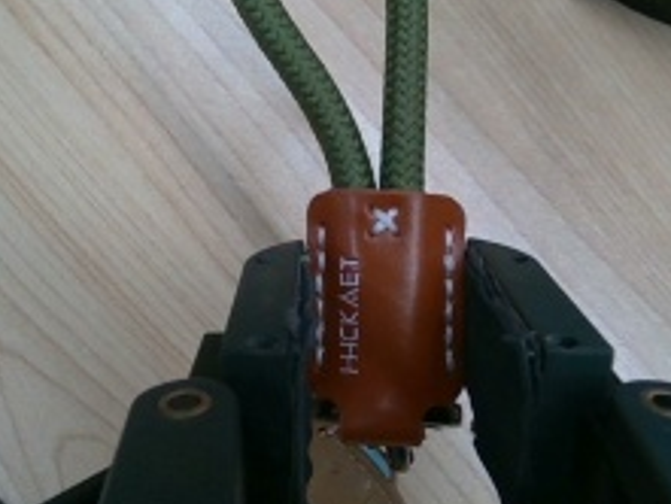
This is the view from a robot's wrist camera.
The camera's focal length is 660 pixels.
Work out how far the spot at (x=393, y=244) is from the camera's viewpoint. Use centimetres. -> 9.5 centimetres.
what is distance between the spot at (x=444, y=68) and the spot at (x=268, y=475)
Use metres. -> 0.133 metres.
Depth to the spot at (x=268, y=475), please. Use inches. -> 3.0 inches.
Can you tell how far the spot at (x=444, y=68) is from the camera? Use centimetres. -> 17.9 centimetres.
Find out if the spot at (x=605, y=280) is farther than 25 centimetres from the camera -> No.
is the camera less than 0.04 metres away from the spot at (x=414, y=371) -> No.
